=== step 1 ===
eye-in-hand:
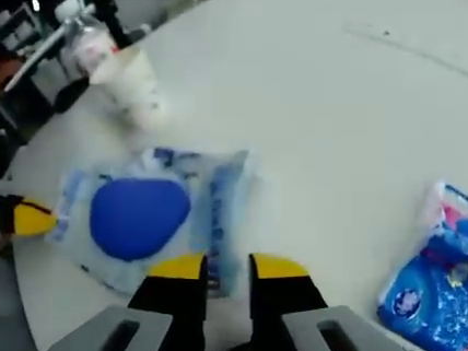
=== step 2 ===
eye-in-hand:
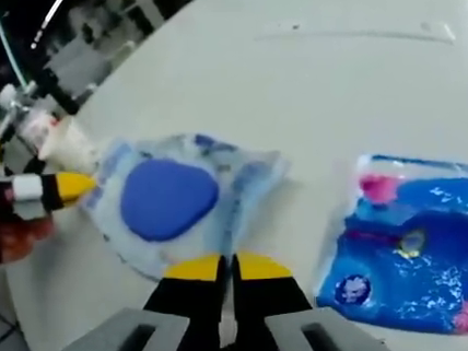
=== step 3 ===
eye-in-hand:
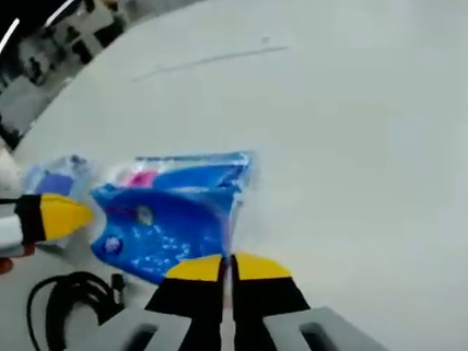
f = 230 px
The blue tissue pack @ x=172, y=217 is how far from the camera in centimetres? ~15.0cm
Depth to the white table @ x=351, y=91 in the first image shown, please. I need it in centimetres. ~19.3cm
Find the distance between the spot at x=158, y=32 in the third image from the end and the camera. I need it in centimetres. ~46.7cm
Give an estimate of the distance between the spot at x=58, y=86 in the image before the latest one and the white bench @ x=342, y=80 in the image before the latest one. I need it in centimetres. ~71.8cm
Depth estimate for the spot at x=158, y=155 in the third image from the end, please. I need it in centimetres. ~20.5cm
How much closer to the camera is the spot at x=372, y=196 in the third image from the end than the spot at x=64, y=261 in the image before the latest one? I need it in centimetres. 7.0cm
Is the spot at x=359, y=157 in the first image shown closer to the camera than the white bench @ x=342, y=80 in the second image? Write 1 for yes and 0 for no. 1
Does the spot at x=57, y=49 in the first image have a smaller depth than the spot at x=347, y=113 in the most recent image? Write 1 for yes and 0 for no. 0
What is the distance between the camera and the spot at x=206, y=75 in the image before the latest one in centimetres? ~29.7cm
